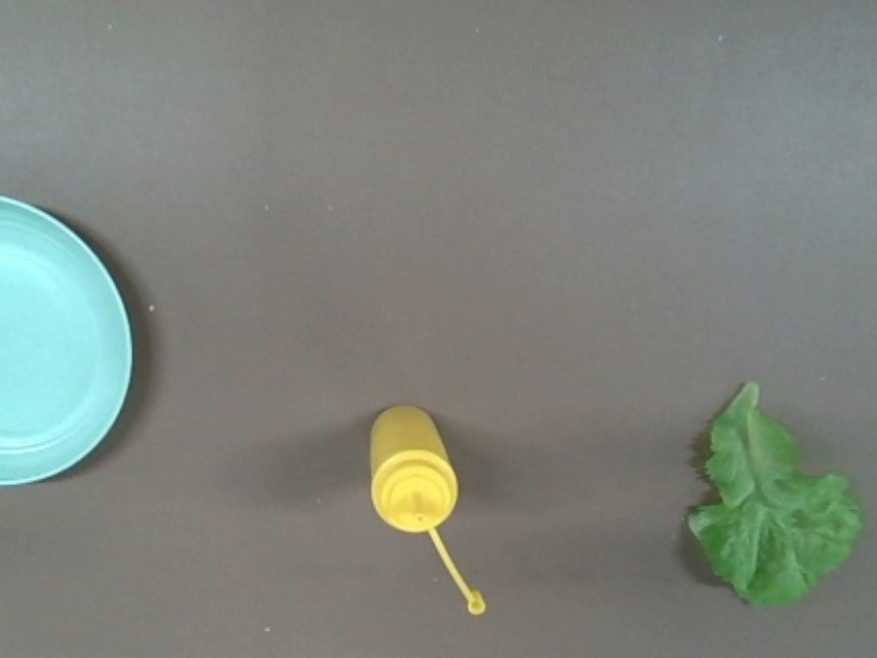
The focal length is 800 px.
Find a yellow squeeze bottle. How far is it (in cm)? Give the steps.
Position in the image: (415, 489)
Edges: (385, 521), (452, 507)
Apparent size = √((452 − 385)² + (521 − 507)²) = 68 px
True size ≈ 3.7 cm
Depth = focal length × true size / apparent size = 800 × 3.7 / 68 = 43.5 cm
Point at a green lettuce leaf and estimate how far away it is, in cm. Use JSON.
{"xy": [783, 527], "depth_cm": 57.9}
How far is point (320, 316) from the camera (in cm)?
55.7
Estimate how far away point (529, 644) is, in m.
0.616
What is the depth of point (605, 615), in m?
0.611
